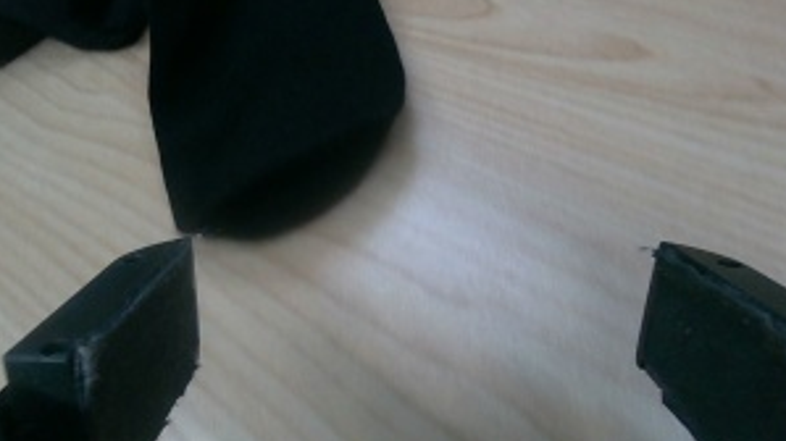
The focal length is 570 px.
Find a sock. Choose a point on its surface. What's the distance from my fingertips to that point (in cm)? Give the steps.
Where the fingertips would meet: pixel (406, 290), depth ≈ 11.2 cm
Sock: pixel (274, 64), depth ≈ 17.2 cm
Forward = object depth - fingertip depth = 17.2 - 11.2 = 6.0 cm
Right of the fingertips ≈ -3.5 cm
Down from the fingertips ≈ -6.4 cm
Straight-line distance = √(forward² + right² + down²) = √(6.0² + (-3.5)² + (-6.4)²) = 9.4 cm
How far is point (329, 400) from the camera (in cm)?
13.7
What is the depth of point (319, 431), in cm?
13.4
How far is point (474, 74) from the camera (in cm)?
17.5
